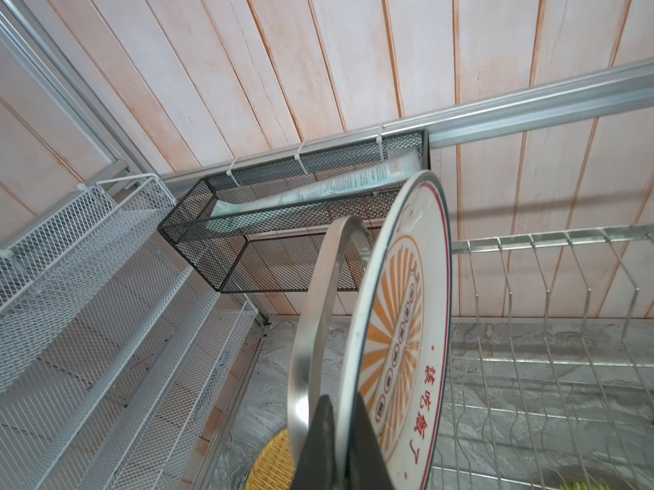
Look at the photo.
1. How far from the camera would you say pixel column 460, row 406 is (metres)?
Relative to the camera, pixel column 460, row 406 sits at a depth of 0.432 metres.
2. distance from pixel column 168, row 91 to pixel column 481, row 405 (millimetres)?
The 3D distance between pixel column 168, row 91 and pixel column 481, row 405 comes to 642 millimetres.
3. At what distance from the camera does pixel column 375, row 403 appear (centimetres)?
The estimated depth of pixel column 375, row 403 from the camera is 12.4 centimetres.
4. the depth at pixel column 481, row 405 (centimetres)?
The camera sees pixel column 481, row 405 at a depth of 42.3 centimetres.
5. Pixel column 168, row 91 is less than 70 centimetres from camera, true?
yes
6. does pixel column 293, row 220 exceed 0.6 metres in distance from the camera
no
